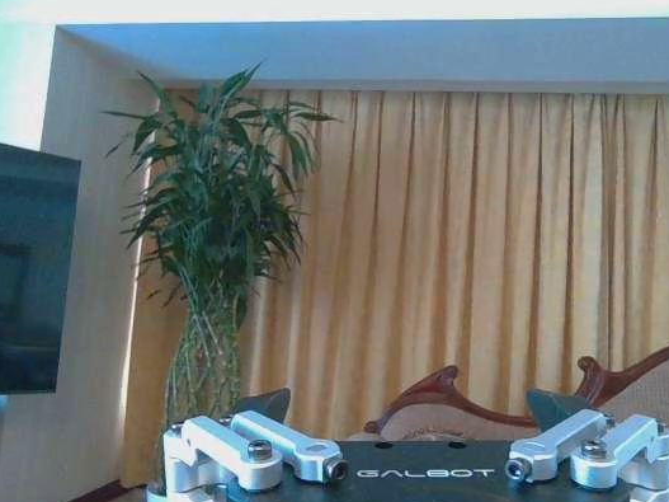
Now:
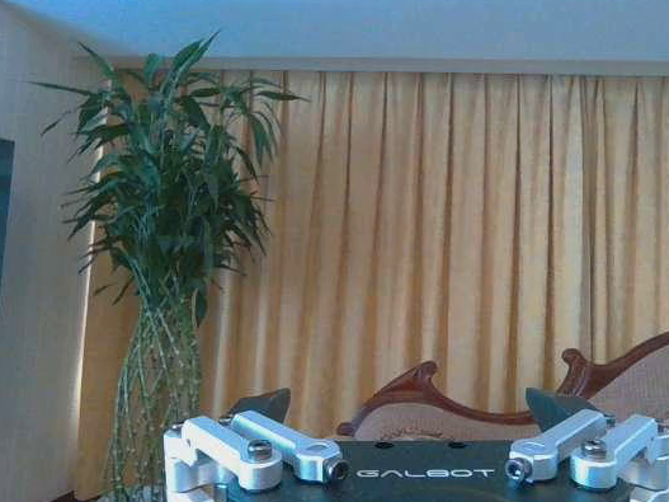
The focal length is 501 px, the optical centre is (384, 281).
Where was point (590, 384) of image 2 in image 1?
[605, 390]
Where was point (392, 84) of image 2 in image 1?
[420, 103]
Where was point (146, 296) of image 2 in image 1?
[193, 301]
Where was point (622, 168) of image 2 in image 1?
[641, 183]
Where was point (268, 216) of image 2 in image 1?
[303, 228]
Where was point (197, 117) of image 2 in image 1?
[241, 137]
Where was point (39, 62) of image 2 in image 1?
[100, 87]
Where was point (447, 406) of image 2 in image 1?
[467, 407]
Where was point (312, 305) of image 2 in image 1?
[342, 311]
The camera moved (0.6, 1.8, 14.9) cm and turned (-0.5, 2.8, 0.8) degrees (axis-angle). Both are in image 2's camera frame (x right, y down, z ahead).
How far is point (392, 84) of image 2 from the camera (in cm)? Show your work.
In image 1: (420, 103)
Lens distortion: small
Corrected for the turn = (420, 103) rotated by (0.5, -2.8, -0.8) degrees = (393, 98)
Parallax in y = 98 − 84 = 14 px
Pixels from centre = 98 − 281 = -183 px
Depth = (focal length × move down − pixels from centre × move ahead) ÷ parallax = (501 × 1.8 − (-183) × 14.9) ÷ 14 = (901.8 − (-2726.7)) ÷ 14 = 3628.5 ÷ 14 = 259.2 cm
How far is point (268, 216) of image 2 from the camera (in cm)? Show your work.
In image 1: (303, 228)
Lens distortion: small
Corrected for the turn = (303, 228) rotated by (0.5, -2.8, -0.8) degrees = (277, 224)
Parallax in x = 277 − 268 = 9 px, too small to triangulate
Estimated depth ≈ 258.7 cm
